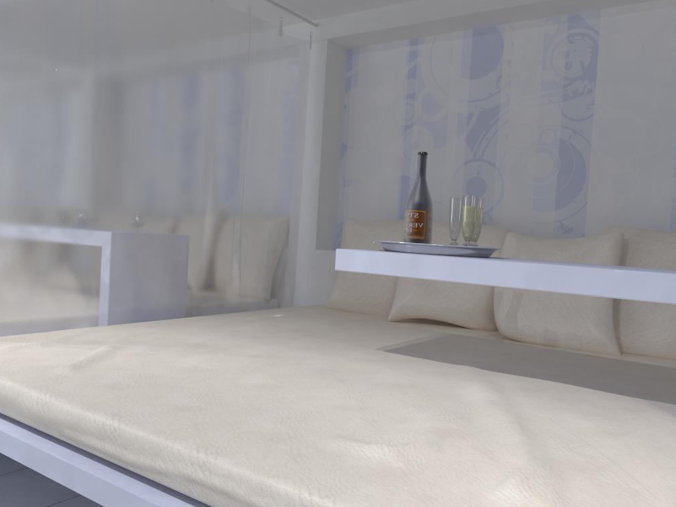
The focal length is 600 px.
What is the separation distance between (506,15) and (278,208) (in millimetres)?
1485

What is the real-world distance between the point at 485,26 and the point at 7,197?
7.61 ft

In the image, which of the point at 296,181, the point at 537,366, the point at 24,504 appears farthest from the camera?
the point at 296,181

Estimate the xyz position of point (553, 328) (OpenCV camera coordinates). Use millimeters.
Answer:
(848, 295, 2358)

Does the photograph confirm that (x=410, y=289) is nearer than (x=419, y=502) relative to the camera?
No

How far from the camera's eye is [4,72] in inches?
80.3

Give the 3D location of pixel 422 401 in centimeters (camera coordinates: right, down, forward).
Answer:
(20, 35, 141)

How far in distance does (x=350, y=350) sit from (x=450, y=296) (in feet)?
2.71

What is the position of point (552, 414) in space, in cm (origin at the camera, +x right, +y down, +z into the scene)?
(49, 37, 138)

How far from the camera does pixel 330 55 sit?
339 cm

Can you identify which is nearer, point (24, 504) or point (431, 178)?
point (24, 504)

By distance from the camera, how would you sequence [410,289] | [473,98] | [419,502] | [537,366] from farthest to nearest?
[473,98] > [410,289] > [537,366] > [419,502]

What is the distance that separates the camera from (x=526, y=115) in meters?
2.91

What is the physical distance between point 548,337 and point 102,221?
1828mm

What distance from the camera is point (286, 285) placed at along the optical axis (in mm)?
3346

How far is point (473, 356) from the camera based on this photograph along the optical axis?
2061 millimetres

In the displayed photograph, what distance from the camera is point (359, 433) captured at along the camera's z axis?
1.18 m

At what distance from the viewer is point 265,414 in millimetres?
1280

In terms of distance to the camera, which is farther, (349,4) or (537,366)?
(349,4)

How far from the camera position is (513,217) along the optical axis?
2943 millimetres

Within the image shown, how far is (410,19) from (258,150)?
1.02 m

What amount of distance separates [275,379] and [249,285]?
155 cm

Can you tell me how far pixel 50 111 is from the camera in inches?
86.3
